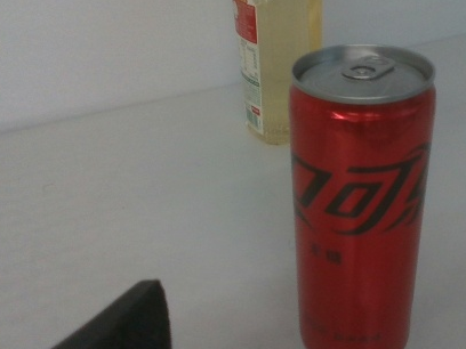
Operator: Is the can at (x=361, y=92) left or right of the gripper, and by how much? A rough figure will do.
Robot: right 13 millimetres
Operator: By how much should the gripper move forward to bring its tips level with the can? A rough figure will do.
Robot: 73 millimetres
